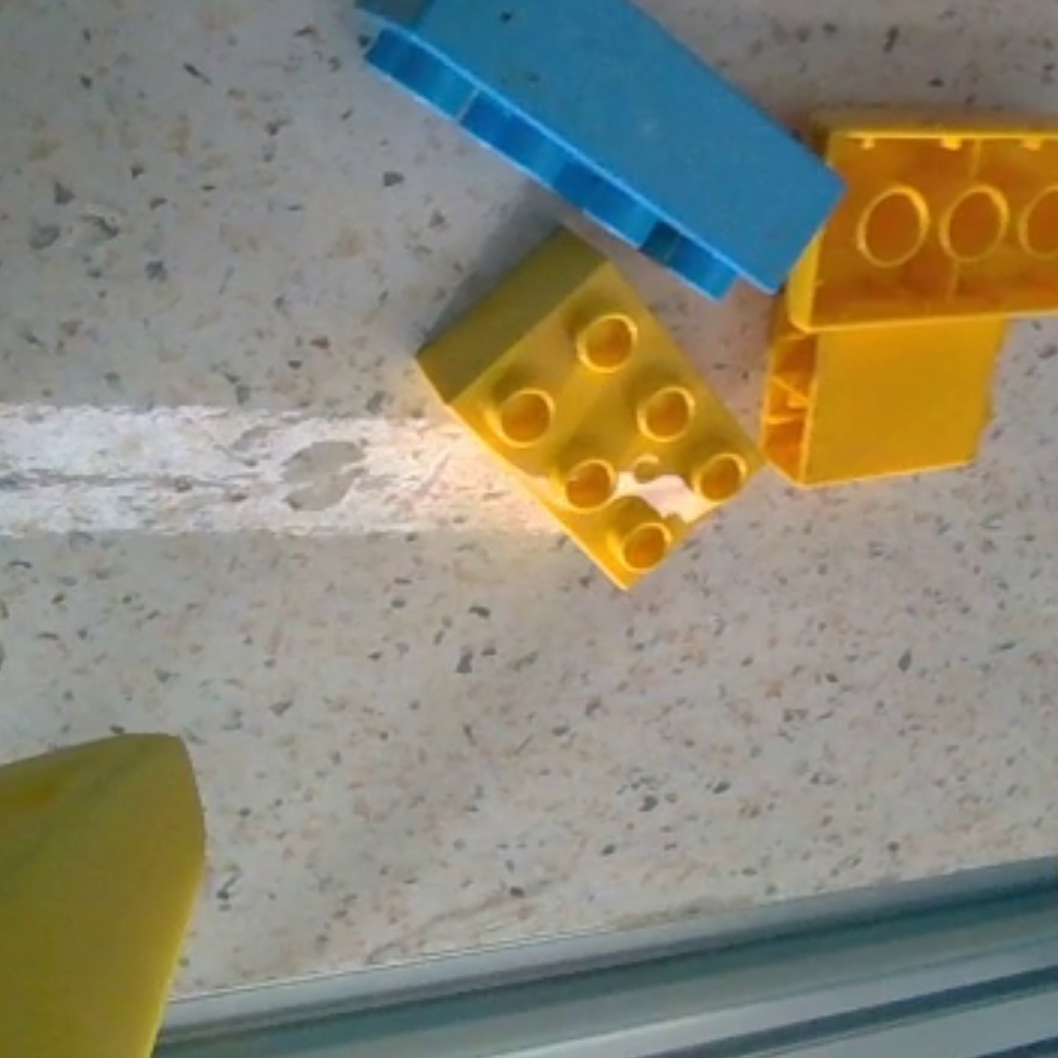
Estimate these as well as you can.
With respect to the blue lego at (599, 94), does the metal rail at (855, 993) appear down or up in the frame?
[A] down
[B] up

[A] down

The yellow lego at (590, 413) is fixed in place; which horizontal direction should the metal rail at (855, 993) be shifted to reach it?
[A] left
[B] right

[A] left

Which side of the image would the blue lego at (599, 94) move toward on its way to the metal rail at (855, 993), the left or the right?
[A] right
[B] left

[A] right

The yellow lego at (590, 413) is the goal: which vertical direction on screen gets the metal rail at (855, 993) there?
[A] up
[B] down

[A] up

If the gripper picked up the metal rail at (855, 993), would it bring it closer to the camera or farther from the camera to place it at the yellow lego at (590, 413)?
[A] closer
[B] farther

[A] closer

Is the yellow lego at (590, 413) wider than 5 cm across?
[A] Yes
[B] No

[B] No

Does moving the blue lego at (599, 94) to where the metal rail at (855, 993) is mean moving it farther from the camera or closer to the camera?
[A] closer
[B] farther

[B] farther

